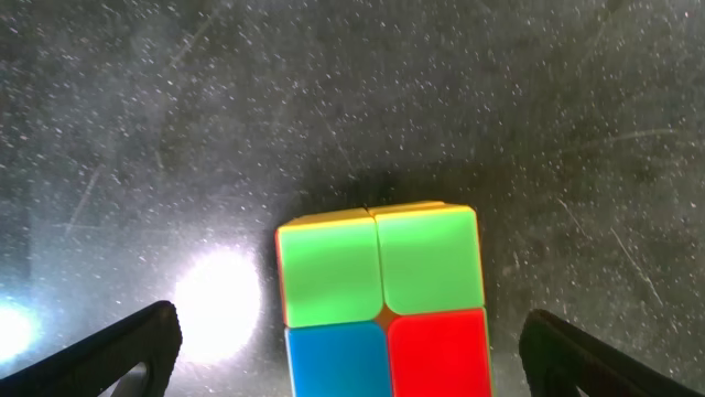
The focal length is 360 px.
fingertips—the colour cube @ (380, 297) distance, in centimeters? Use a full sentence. The distance from the fingertips to the colour cube @ (380, 297) is 1.4 centimeters.
